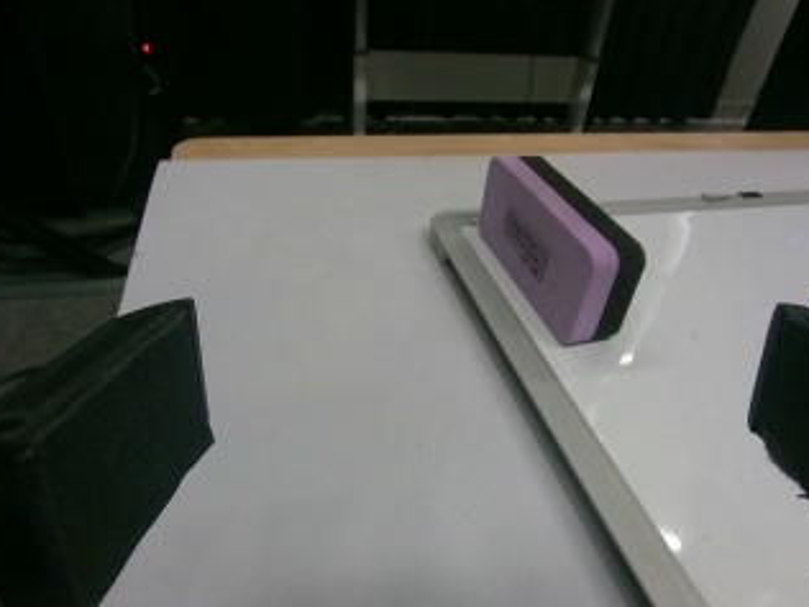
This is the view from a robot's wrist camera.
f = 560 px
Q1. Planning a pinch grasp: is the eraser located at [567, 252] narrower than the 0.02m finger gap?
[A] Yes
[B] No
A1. [B]

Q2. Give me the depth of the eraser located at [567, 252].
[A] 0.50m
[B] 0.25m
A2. [B]

